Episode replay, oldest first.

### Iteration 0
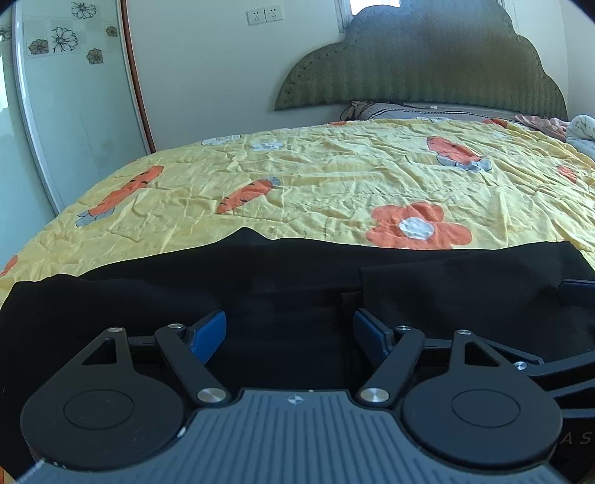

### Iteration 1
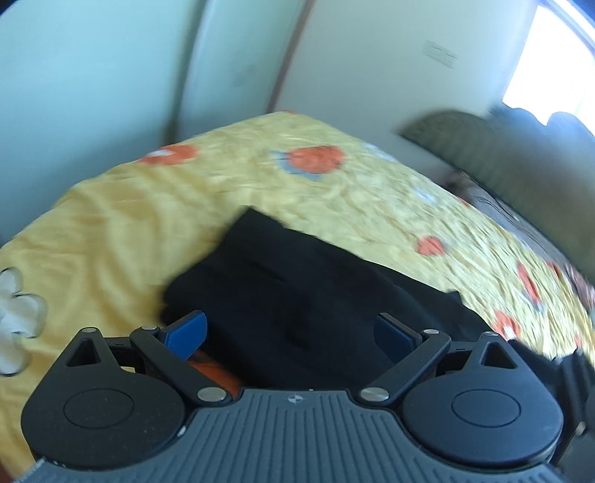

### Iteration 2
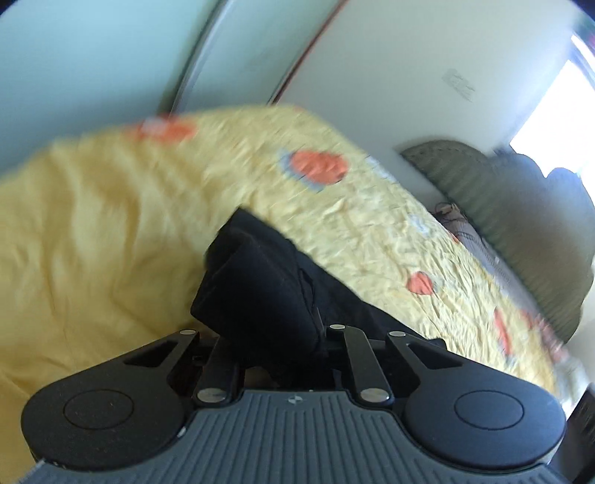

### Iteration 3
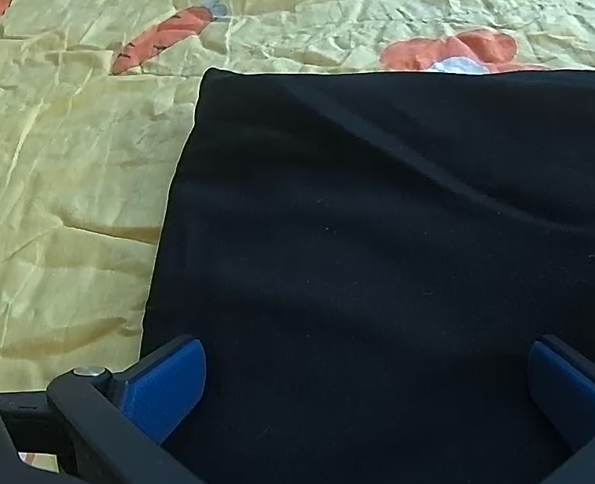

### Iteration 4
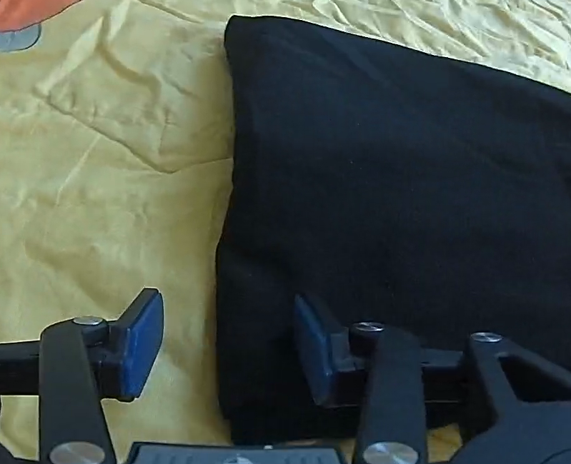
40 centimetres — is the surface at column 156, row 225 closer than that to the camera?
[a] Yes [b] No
[a] Yes
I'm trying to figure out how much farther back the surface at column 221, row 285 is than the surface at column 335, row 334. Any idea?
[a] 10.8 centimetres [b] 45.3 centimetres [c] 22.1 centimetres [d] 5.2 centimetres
[d] 5.2 centimetres
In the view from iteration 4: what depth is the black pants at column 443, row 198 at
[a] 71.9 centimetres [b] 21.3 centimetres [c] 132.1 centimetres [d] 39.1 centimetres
[b] 21.3 centimetres
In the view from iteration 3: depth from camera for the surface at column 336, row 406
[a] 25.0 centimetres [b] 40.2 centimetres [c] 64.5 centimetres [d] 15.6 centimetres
[d] 15.6 centimetres
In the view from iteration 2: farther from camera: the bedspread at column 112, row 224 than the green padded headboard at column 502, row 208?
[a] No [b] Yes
[a] No
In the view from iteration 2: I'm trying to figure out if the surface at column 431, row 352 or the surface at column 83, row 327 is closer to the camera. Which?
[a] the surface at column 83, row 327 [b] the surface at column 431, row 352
[b] the surface at column 431, row 352
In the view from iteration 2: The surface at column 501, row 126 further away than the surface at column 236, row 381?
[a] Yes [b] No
[a] Yes
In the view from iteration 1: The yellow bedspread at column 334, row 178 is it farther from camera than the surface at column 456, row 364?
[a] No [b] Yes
[b] Yes
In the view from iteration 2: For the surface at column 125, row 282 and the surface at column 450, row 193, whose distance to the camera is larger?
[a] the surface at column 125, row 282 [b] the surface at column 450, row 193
[b] the surface at column 450, row 193
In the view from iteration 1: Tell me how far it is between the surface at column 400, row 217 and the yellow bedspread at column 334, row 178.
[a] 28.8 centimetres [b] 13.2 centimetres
[b] 13.2 centimetres
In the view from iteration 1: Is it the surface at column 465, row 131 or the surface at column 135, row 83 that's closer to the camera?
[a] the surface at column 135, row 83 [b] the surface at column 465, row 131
[a] the surface at column 135, row 83
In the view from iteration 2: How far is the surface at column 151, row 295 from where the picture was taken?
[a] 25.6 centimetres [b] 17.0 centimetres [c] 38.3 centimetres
[b] 17.0 centimetres
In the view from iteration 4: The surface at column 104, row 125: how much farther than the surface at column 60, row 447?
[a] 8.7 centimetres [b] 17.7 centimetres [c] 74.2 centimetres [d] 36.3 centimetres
[b] 17.7 centimetres
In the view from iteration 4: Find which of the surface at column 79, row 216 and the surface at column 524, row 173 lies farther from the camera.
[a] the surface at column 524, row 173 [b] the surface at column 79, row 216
[a] the surface at column 524, row 173
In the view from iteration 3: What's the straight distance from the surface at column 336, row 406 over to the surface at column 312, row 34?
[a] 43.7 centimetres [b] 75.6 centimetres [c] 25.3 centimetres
[c] 25.3 centimetres
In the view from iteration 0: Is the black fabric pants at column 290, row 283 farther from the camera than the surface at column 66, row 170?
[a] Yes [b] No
[b] No
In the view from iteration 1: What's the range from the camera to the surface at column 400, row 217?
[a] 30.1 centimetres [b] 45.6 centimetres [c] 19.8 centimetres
[b] 45.6 centimetres
